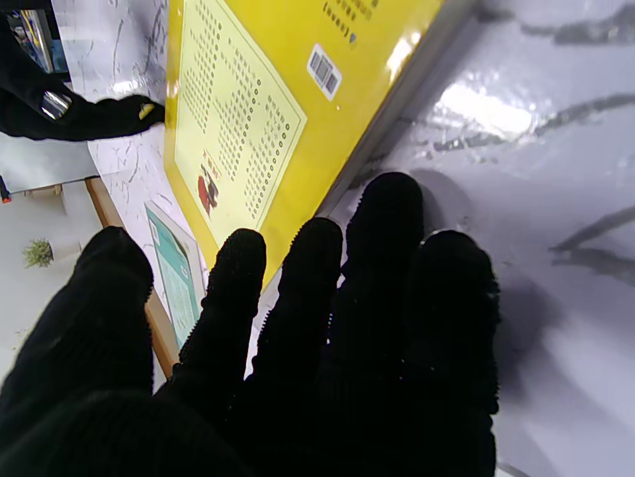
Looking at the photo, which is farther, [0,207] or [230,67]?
[0,207]

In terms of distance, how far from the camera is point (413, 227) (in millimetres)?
94

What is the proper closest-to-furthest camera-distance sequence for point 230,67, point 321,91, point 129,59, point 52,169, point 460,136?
point 460,136
point 321,91
point 230,67
point 129,59
point 52,169

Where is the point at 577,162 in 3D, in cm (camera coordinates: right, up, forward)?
(4.8, 1.4, 7.6)

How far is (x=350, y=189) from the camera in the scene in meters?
0.127

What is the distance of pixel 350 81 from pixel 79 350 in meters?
0.096

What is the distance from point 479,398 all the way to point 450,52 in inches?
2.93

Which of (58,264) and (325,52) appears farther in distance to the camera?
(58,264)

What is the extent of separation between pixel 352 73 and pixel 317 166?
32 mm

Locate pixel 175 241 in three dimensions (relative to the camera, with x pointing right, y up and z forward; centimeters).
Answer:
(-13.1, -0.3, 31.7)

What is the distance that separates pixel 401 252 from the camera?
3.52 inches

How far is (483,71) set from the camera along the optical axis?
8.4cm

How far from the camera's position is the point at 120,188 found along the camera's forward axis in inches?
21.82

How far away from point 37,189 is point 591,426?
125.0cm

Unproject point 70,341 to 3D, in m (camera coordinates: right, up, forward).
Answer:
(-0.043, -0.018, 0.056)

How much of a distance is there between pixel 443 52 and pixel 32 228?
1082mm

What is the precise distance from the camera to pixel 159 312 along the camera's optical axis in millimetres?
725

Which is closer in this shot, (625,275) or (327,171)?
(625,275)

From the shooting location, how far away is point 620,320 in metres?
0.078

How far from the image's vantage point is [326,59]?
111 millimetres

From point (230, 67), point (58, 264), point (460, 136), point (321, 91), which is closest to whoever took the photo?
point (460, 136)

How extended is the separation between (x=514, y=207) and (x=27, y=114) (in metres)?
0.259

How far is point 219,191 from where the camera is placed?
195 mm
